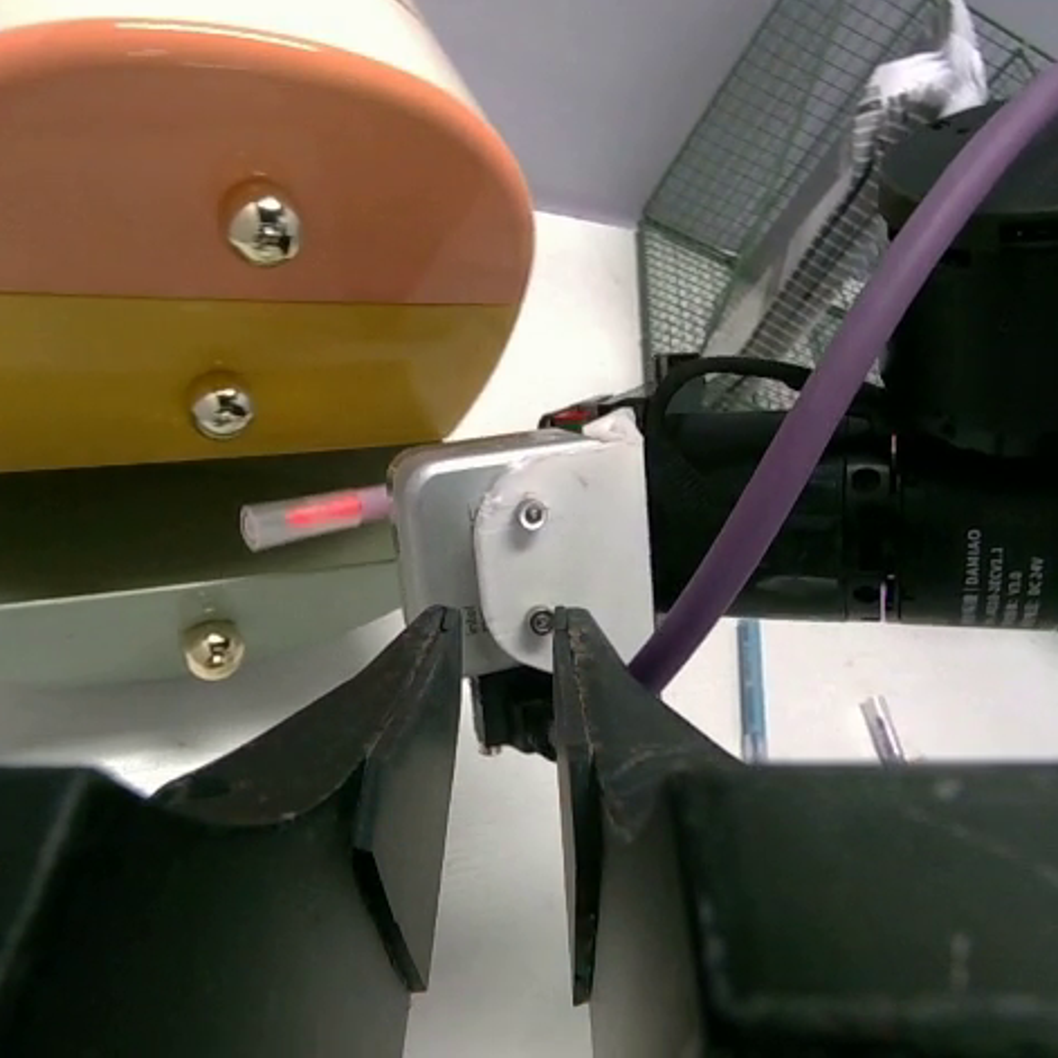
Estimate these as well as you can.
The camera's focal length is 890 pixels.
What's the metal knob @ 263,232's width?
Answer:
about 1.9 centimetres
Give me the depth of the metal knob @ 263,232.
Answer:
about 23.8 centimetres
